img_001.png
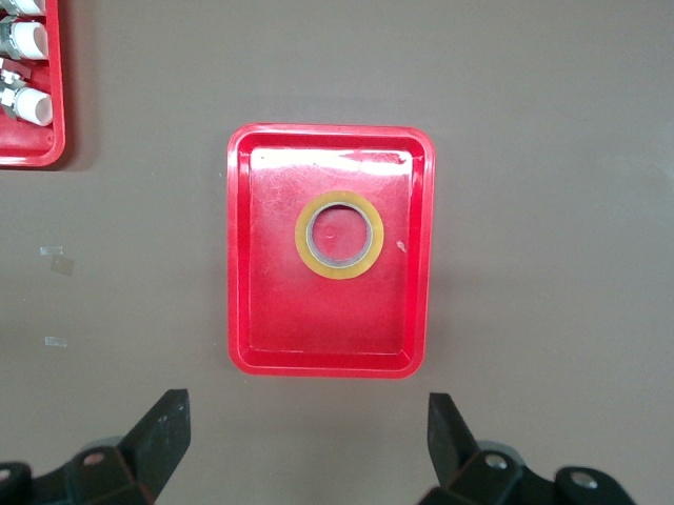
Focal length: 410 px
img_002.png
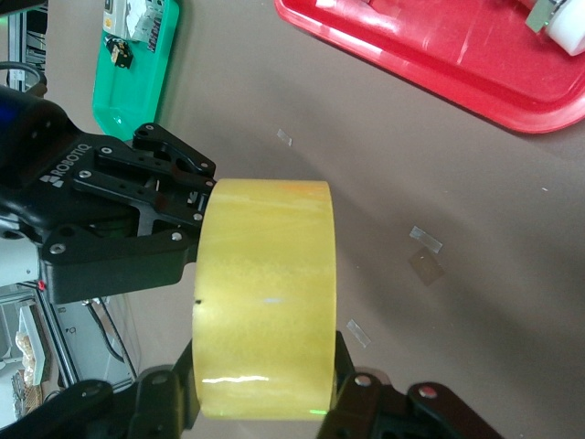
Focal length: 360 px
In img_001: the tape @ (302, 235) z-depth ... 506 mm
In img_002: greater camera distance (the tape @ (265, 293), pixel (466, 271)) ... pixel (466, 271)
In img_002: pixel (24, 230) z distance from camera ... 152 mm
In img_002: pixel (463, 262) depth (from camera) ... 299 mm
